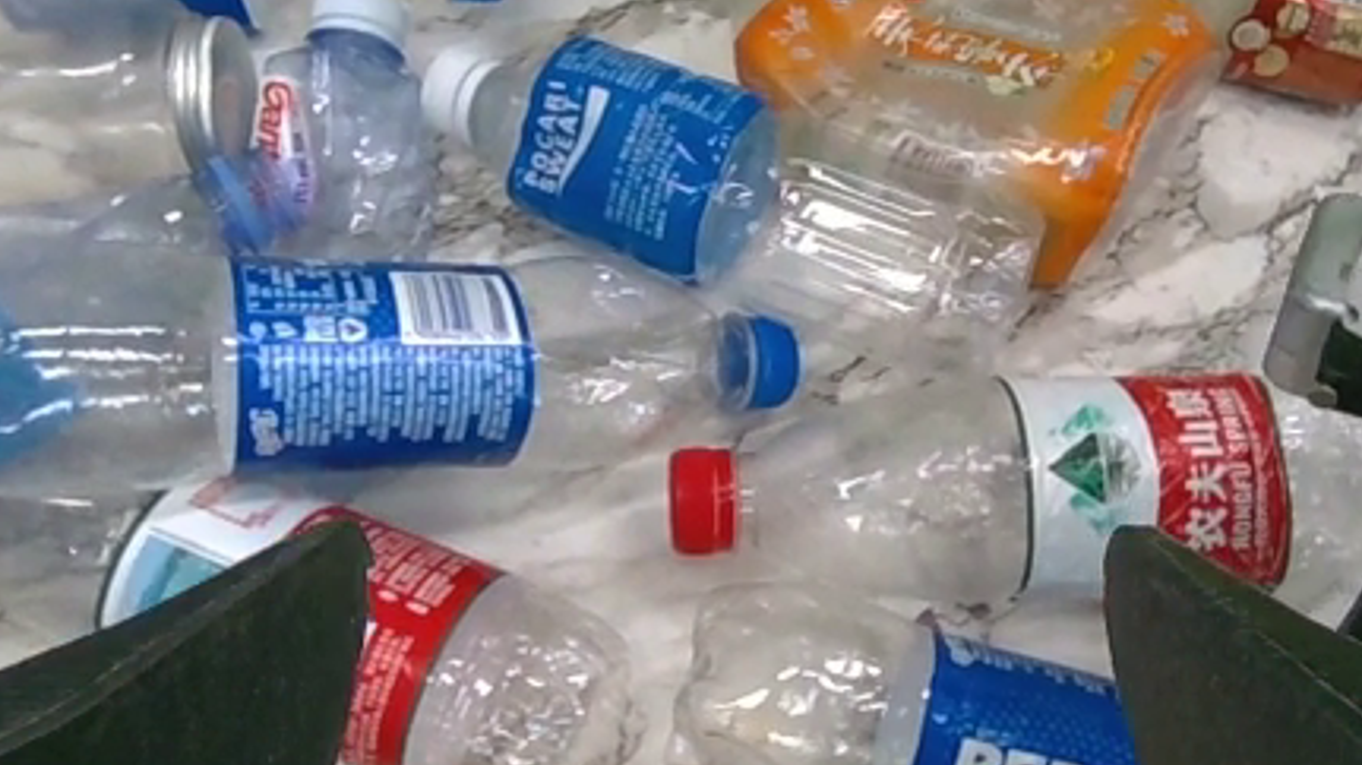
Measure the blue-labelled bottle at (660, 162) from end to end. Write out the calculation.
Physical size ≈ 21.3 cm
Edges: (435, 64), (1017, 318)
Apparent size = √((1017 − 435)² + (318 − 64)²) = 635 px
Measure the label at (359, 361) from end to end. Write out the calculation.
Physical size ≈ 7.5 cm
Edges: (237, 365), (534, 357)
Apparent size = √((534 − 237)² + (365 − 357)²) = 297 px
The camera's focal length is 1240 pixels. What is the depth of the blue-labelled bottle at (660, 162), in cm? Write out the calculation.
Depth = focal length × physical size ÷ apparent size = 1240 × 21.3 ÷ 635 = 41.6 cm
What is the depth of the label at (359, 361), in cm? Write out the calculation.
Depth = focal length × physical size ÷ apparent size = 1240 × 7.5 ÷ 297 = 31.3 cm
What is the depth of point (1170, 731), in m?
0.125
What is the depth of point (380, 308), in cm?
32.4
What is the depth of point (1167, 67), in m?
0.404
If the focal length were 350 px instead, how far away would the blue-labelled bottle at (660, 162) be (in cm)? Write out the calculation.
Depth = focal length × physical size ÷ apparent size = 350 × 21.3 ÷ 635 = 11.7 cm
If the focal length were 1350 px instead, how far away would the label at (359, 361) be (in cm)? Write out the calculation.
Depth = focal length × physical size ÷ apparent size = 1350 × 7.5 ÷ 297 = 34.1 cm
